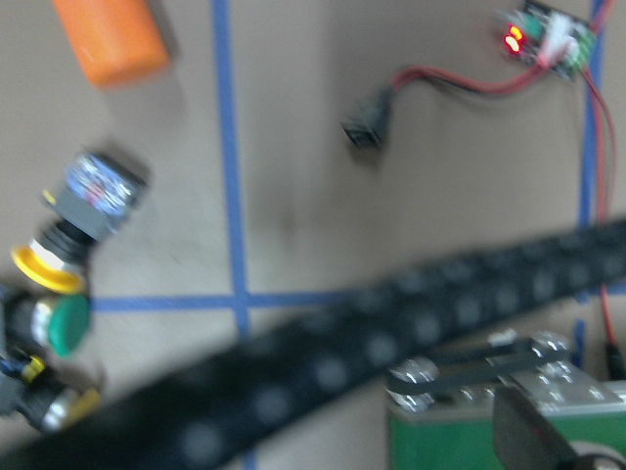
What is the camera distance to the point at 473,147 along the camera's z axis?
0.304 m

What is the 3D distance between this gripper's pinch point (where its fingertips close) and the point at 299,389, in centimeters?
1.9

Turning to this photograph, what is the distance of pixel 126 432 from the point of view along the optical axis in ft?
0.437

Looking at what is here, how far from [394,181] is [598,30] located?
16.7 cm

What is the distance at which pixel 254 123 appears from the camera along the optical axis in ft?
0.951

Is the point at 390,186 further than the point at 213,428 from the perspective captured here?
Yes

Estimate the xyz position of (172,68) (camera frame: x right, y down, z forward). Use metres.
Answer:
(-0.088, -0.104, 0.281)

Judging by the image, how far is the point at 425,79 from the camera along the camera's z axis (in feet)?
0.964

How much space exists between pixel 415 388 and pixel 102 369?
20.6cm

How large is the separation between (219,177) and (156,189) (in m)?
0.041

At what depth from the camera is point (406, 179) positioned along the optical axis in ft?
0.995

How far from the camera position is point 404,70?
0.292 metres

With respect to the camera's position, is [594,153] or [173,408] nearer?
[173,408]

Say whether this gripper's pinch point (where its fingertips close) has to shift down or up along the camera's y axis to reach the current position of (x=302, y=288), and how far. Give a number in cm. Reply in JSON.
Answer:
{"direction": "up", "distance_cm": 2.2}

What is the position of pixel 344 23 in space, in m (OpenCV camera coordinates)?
(0.018, -0.134, 0.285)

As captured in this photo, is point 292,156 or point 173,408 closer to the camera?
point 173,408

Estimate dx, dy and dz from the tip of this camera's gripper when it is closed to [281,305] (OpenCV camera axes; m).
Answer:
(-0.036, -0.011, 0.149)

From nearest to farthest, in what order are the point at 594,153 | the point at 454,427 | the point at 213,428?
the point at 213,428 → the point at 454,427 → the point at 594,153

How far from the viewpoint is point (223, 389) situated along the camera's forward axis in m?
0.150

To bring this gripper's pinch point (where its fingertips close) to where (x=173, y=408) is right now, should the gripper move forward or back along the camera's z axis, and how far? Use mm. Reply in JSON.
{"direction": "back", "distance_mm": 21}

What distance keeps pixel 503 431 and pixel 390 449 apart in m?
0.160

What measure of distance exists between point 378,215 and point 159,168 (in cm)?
14.5

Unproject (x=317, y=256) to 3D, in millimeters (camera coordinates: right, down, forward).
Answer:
(1, 13, 306)

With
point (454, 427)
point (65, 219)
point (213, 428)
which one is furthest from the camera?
point (65, 219)

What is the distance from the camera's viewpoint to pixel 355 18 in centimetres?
28.5

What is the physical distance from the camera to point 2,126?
278 millimetres
